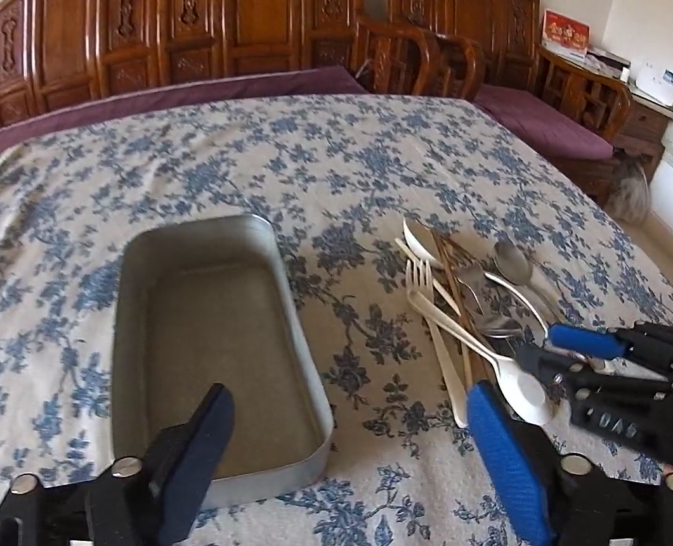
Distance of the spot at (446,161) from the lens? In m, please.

Around 0.538 metres.

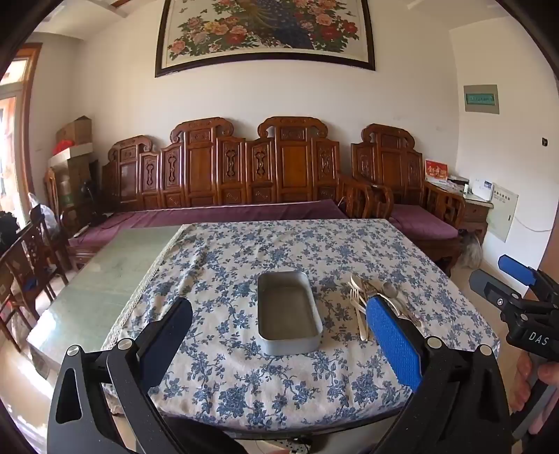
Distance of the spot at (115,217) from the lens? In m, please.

Around 1.408 metres.

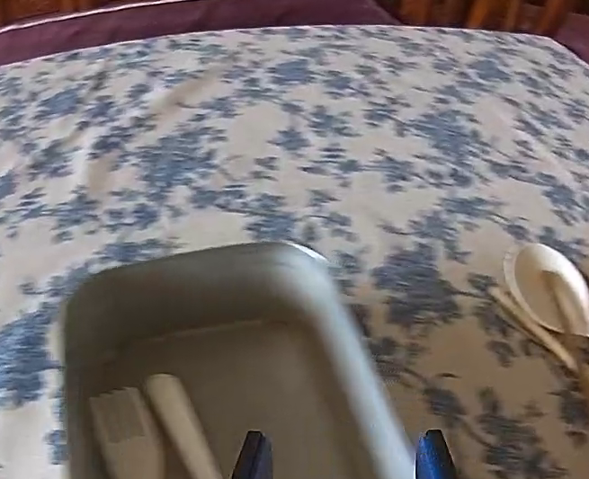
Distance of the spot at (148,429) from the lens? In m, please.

Around 0.230 metres.

